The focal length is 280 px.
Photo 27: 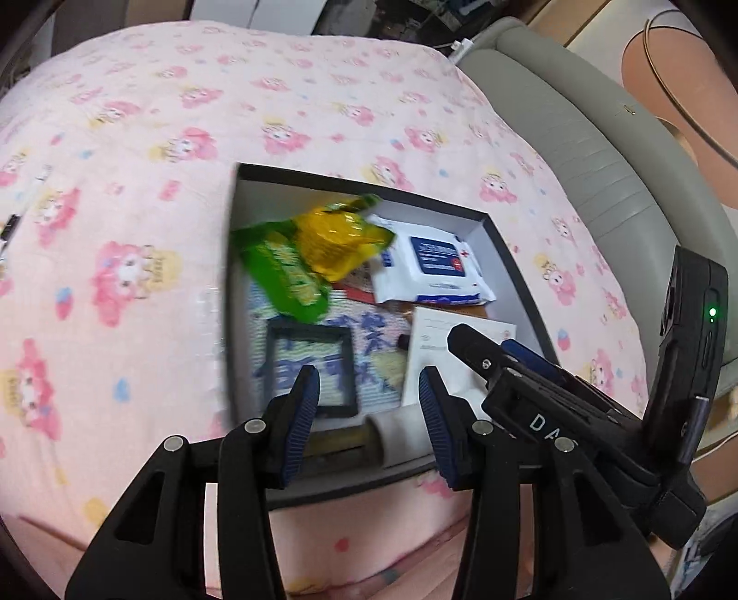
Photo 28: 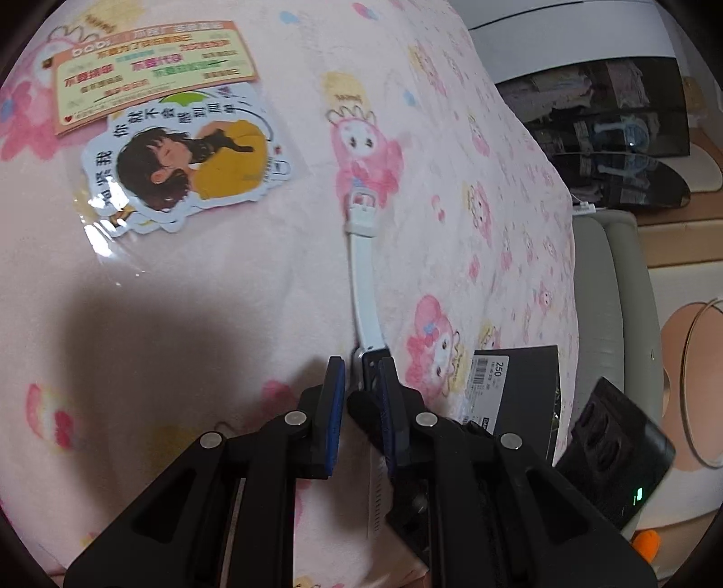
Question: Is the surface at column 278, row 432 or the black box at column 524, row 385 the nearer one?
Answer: The surface at column 278, row 432.

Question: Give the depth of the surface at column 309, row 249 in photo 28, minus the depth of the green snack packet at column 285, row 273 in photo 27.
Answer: -10.3 centimeters.

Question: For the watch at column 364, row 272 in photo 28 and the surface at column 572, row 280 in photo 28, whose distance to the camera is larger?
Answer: The surface at column 572, row 280 in photo 28.

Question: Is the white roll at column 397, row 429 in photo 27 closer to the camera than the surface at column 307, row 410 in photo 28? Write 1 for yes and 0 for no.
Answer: 0

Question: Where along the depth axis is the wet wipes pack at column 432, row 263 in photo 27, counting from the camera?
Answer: 27.9 centimeters.

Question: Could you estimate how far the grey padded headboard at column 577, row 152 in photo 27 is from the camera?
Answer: 55.3 centimeters.

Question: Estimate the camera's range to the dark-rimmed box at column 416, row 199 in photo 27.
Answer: 27.4 centimeters.

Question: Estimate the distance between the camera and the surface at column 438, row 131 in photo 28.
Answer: 24.5 centimeters.

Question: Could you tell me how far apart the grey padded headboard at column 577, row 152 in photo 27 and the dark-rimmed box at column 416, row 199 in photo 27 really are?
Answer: 69.2 centimeters.

